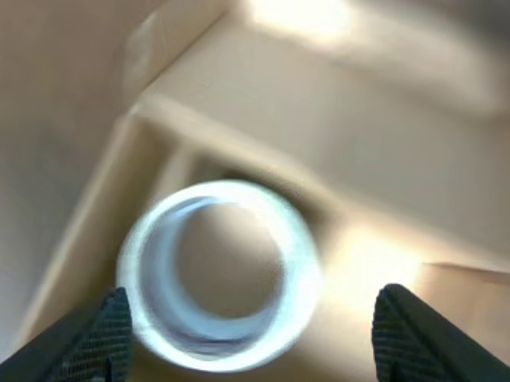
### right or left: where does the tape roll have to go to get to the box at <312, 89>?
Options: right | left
right

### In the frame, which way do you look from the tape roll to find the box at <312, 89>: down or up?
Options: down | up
up

